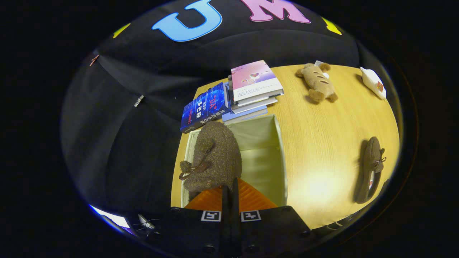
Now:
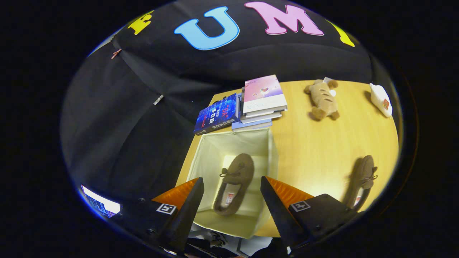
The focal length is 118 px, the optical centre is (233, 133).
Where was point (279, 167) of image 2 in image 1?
[285, 157]
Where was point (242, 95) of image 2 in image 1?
[230, 83]
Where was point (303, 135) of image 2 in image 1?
[304, 121]
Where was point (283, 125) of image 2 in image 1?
[280, 112]
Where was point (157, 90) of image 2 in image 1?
[137, 91]
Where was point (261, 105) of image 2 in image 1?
[254, 91]
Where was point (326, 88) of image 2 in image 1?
[319, 71]
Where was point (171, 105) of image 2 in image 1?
[153, 105]
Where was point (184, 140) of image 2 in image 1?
[171, 140]
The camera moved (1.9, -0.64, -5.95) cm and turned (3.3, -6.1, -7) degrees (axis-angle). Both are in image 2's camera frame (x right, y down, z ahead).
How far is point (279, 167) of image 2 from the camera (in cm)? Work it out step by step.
Same point in image 1: (285, 157)
Lens distortion: too large to triangulate
Estimated depth ≈ 34.8 cm
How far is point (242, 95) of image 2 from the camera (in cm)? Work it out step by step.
Same point in image 1: (230, 83)
Lens distortion: too large to triangulate
Estimated depth ≈ 53.3 cm
